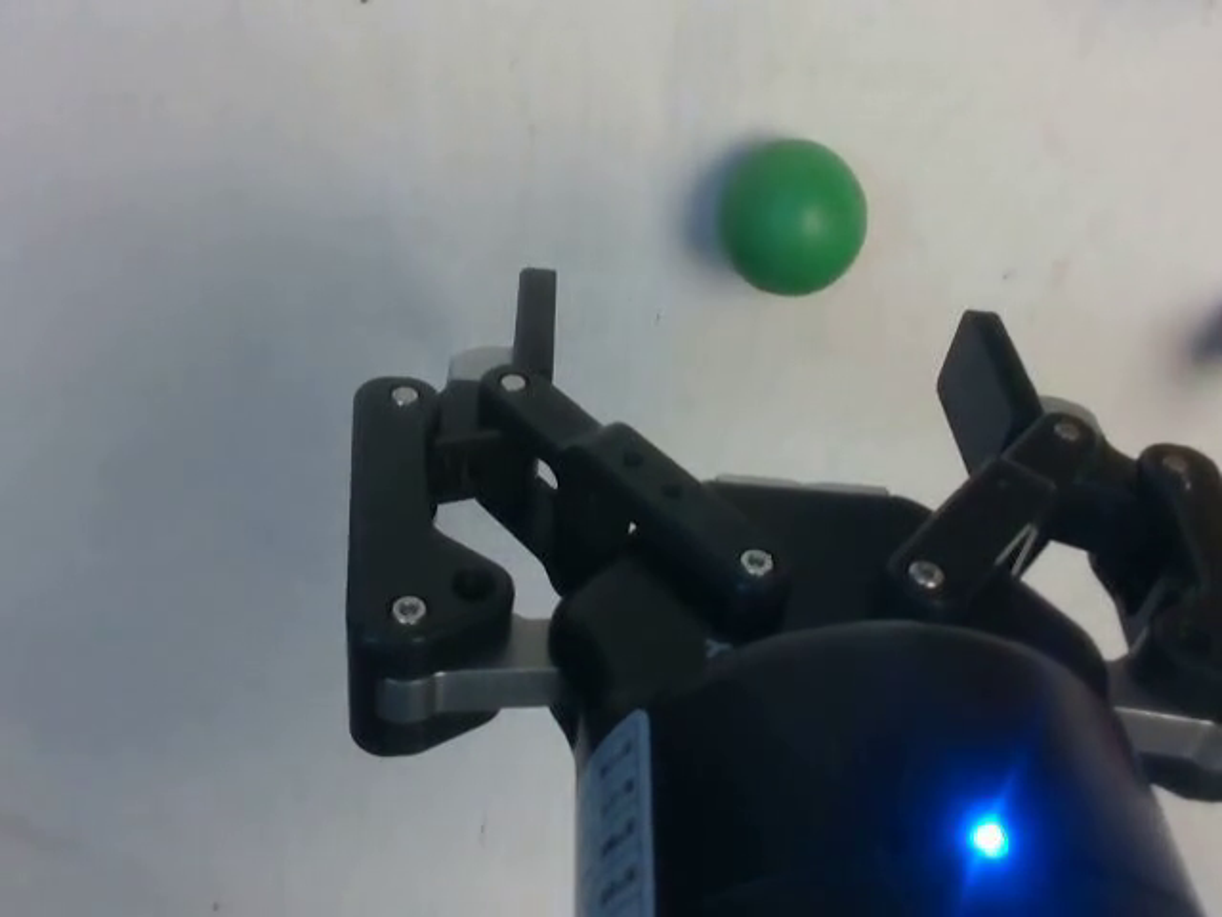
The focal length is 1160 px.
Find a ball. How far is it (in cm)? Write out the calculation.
Position in the image: (793, 214)
Endpoints: (792, 140), (792, 295)
Span in the image = 295 - 140 = 155 px
Actual span ~ 4.3 cm
Depth = focal length * actual span / span in the image = 1160 * 4.3 / 155 = 32.2 cm
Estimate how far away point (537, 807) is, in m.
0.513
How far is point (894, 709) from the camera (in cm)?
11.3
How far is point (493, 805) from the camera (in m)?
0.510
